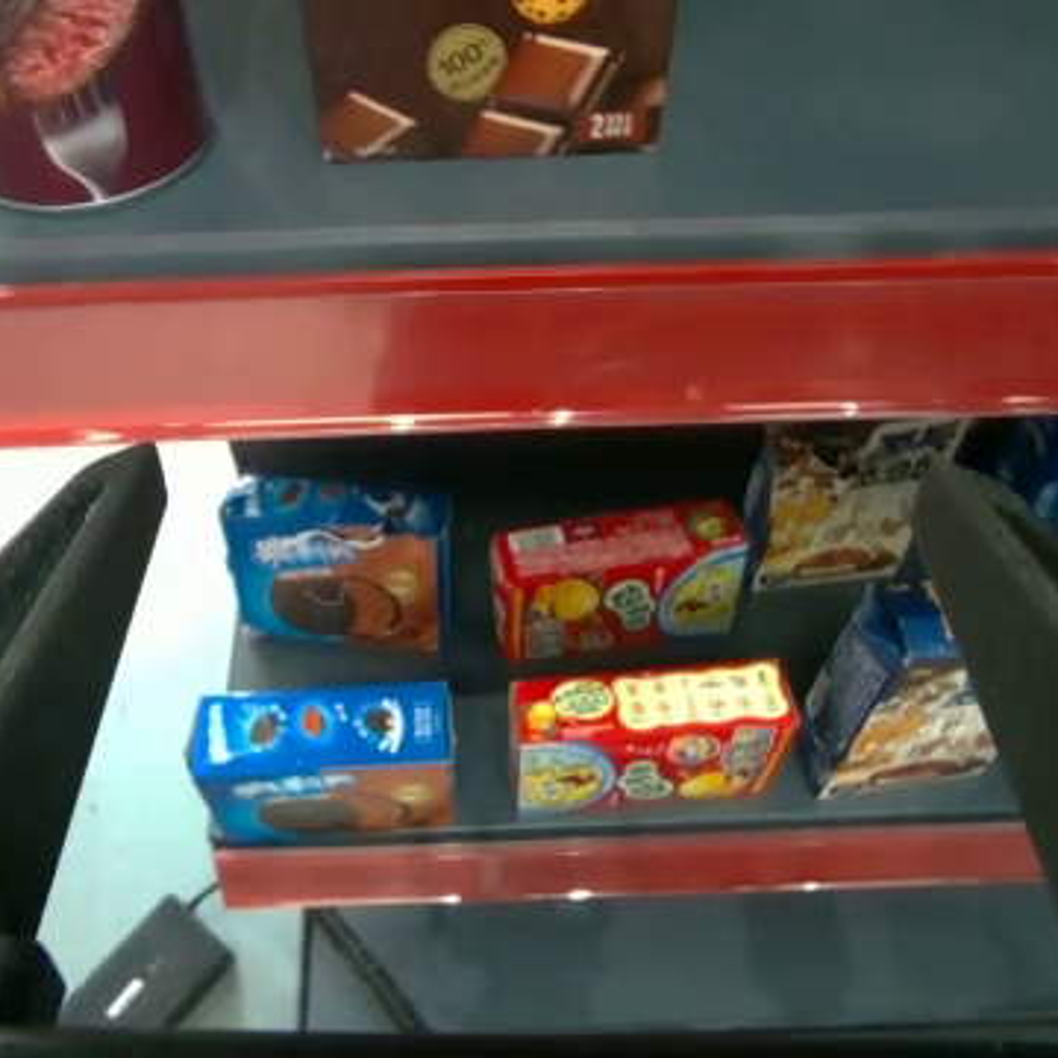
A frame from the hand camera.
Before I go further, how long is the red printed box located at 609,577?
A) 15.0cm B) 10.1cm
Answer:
A
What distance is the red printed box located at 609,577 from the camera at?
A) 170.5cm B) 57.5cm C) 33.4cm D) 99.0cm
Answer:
B
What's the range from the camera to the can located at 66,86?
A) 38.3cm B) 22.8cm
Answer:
B
